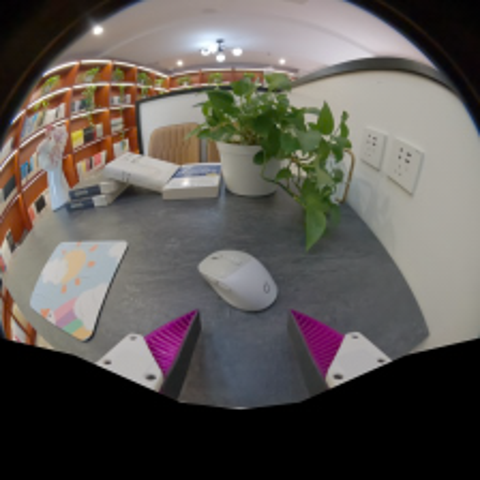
approx. length of the small mouse seen at 236,275 (cm): 9.4
the leafy green plant seen at 311,146 camera range (cm): 23.0
the leafy green plant seen at 311,146 ↔ the small mouse seen at 236,275 distance (cm): 20.3
gripper opening for the small mouse seen at 236,275 (cm): 5.9
